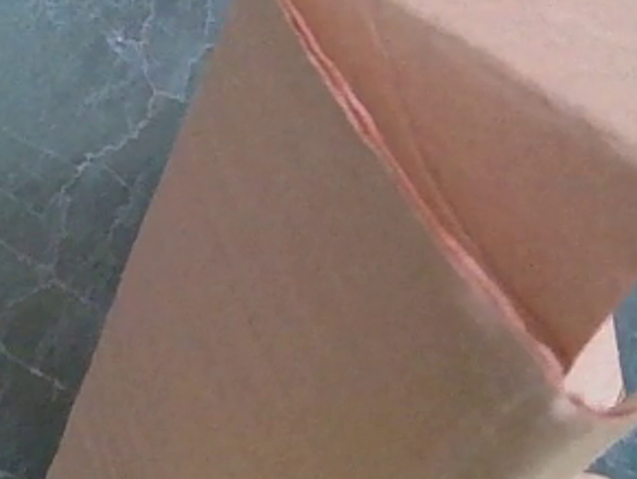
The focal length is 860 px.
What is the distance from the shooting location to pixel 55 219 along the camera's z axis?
140 millimetres

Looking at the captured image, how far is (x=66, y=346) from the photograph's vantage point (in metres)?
0.14

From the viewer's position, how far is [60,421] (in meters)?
0.14

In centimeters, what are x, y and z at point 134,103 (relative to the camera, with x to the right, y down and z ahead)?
(-3.3, -2.4, 15.4)

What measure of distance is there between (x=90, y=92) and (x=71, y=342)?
4.3 centimetres

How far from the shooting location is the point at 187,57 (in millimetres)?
163

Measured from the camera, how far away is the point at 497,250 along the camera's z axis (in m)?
0.06

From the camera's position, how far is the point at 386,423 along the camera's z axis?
0.06m

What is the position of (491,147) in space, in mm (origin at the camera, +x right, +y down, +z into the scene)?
(12, -6, 61)

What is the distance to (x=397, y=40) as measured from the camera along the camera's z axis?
66 mm

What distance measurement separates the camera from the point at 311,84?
68mm

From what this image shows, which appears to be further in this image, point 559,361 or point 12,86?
point 12,86

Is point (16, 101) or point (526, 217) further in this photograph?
point (16, 101)

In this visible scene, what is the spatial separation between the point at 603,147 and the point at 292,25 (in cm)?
2.6

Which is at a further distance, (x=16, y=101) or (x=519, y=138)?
(x=16, y=101)

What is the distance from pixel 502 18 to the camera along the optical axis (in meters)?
0.07

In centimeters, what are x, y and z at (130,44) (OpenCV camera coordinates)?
(-3.4, -3.5, 15.5)

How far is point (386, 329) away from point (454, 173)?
0.040 ft

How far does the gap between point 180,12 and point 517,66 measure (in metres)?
0.11

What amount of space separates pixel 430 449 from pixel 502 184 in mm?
19
